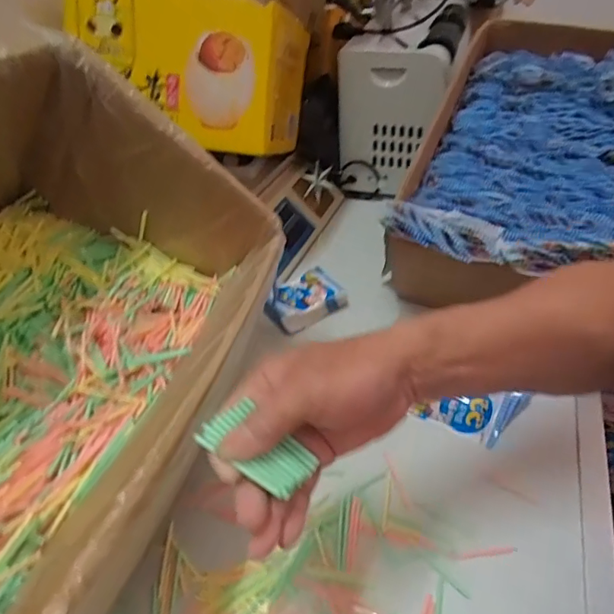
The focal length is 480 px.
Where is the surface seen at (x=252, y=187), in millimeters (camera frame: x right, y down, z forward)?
(-92, -203, 807)

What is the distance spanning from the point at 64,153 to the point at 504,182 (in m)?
0.548

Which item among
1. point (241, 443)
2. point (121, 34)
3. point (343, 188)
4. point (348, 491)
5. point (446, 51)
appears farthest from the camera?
point (343, 188)

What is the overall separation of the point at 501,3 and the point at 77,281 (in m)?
1.440

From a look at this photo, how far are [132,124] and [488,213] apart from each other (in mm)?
444

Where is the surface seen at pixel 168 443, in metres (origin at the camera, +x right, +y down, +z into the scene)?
(-0.089, 0.087, 0.307)

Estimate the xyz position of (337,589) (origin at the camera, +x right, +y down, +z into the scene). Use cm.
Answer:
(2.5, 23.5, 40.0)

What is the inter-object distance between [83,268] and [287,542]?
36.8cm

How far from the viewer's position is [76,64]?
0.428 m

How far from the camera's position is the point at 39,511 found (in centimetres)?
36.4

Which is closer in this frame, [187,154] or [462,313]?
[462,313]

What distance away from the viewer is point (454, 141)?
2.344 ft

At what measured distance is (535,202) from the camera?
0.634 metres

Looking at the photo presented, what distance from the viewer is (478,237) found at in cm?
52.5

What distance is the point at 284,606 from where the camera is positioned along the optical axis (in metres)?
0.395

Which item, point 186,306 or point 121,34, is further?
point 121,34

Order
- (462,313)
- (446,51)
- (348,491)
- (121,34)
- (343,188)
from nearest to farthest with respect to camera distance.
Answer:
(462,313) → (348,491) → (121,34) → (446,51) → (343,188)

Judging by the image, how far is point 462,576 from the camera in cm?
41.0

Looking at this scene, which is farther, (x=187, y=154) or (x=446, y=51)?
(x=446, y=51)

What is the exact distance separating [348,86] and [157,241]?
0.461 metres

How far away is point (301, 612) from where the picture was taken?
1.281ft

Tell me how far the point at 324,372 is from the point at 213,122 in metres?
0.444

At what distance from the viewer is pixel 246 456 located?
0.269 meters
